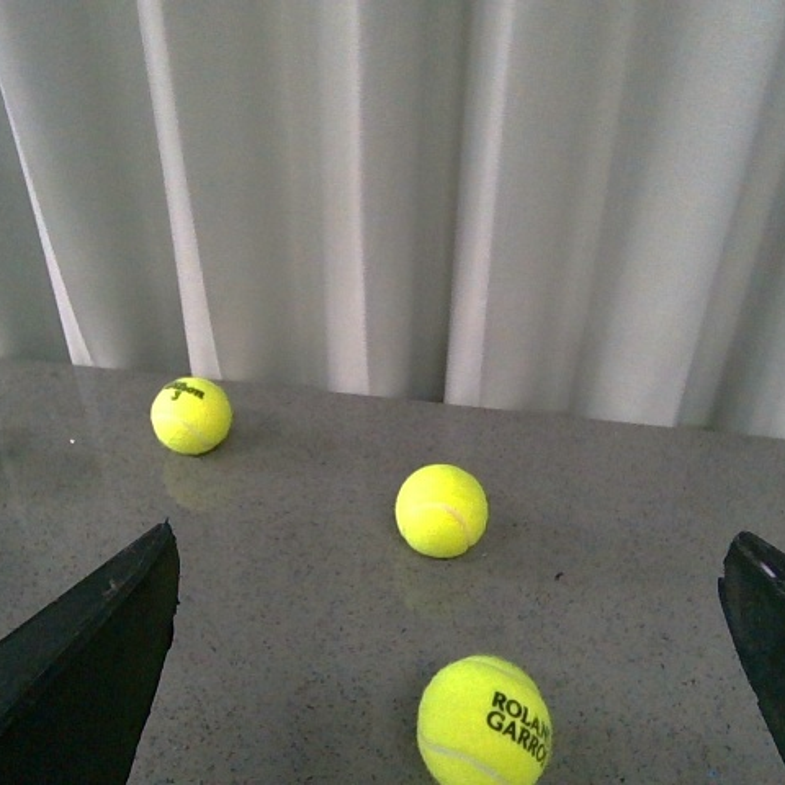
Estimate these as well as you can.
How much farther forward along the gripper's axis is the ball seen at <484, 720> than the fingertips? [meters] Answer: around 0.120 meters
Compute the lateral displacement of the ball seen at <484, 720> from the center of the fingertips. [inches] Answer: right 1.6 inches
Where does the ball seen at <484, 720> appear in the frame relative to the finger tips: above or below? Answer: below
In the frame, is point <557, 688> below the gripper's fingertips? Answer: yes
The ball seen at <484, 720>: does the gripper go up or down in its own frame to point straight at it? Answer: down
